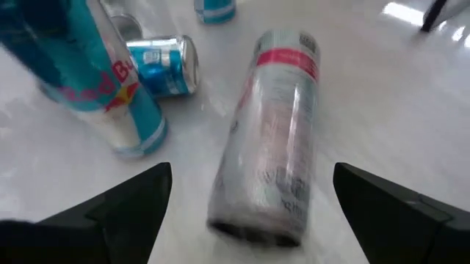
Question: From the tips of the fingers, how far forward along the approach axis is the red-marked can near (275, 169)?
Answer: 1.0cm or so.

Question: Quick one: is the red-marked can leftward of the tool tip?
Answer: nope

